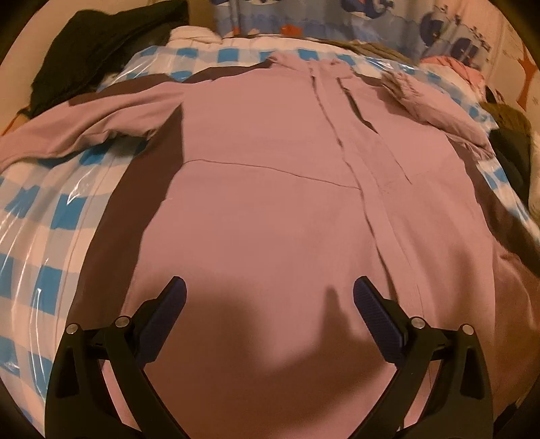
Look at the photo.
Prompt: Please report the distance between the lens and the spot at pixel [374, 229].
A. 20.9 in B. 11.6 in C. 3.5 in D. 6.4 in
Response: D.

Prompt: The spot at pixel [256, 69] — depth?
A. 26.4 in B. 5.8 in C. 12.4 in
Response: C.

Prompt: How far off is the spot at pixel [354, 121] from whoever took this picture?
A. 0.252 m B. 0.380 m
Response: A.

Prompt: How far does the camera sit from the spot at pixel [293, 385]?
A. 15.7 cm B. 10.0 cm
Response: B.

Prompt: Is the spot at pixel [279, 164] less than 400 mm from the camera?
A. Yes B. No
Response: A.

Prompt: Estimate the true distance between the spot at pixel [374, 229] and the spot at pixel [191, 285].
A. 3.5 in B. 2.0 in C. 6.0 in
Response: C.

